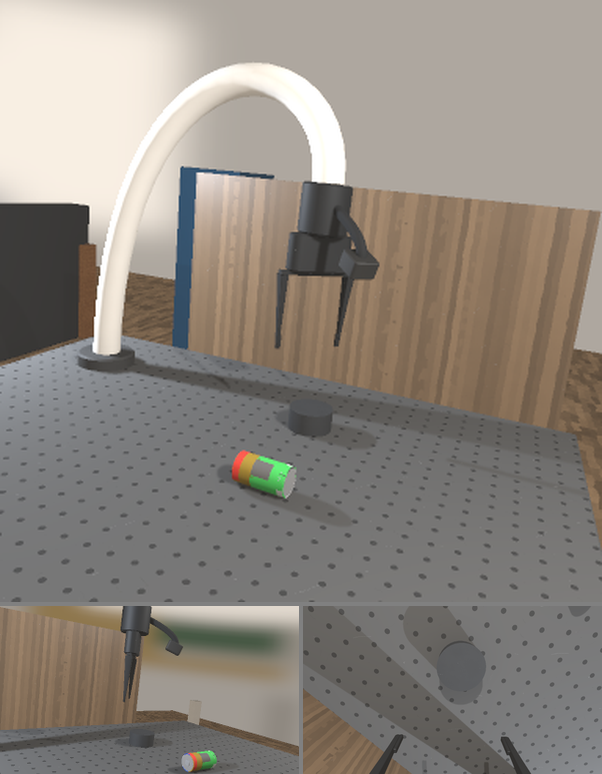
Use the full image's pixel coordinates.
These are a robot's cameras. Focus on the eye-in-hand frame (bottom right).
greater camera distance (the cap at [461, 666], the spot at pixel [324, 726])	the spot at pixel [324, 726]
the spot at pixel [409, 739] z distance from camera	265 mm
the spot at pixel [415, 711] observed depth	246 mm
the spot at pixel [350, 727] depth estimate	631 mm
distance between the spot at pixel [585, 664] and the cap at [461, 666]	176 mm
